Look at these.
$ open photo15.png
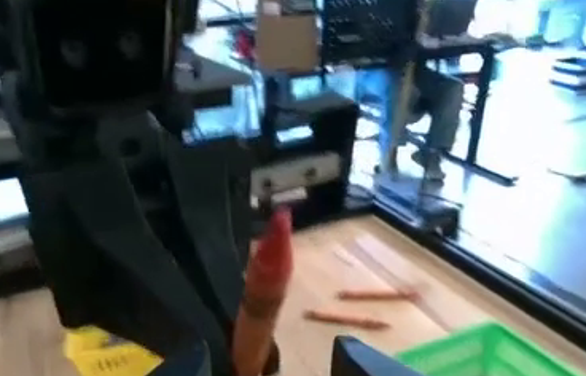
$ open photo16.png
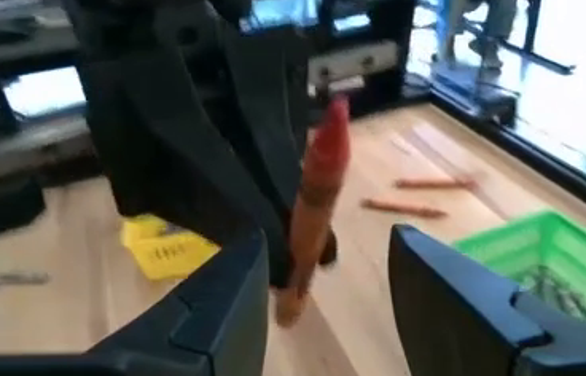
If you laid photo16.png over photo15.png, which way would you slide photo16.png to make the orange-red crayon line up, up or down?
Down.
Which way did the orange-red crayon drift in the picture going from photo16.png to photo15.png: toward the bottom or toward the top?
Toward the bottom.
